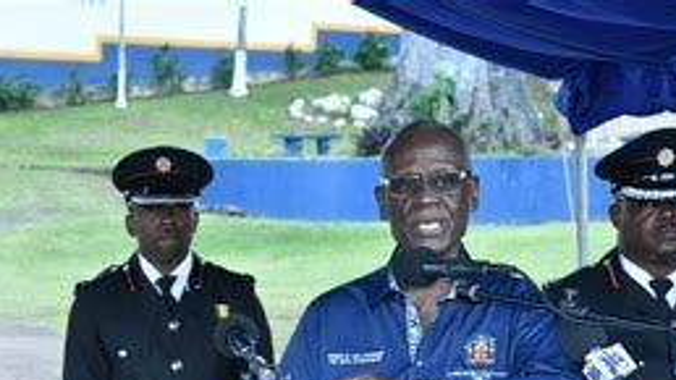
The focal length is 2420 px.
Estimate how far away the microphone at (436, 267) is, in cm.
416.0
